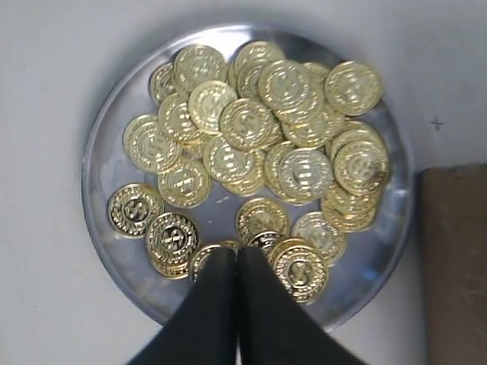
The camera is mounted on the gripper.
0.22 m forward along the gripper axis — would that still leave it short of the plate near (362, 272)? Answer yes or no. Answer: no
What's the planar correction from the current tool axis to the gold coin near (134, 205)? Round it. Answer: left 0.06 m; down 0.05 m
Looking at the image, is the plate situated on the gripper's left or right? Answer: right
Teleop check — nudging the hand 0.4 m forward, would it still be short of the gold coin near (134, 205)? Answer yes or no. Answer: no
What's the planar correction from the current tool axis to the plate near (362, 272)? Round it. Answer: right 0.08 m; down 0.09 m
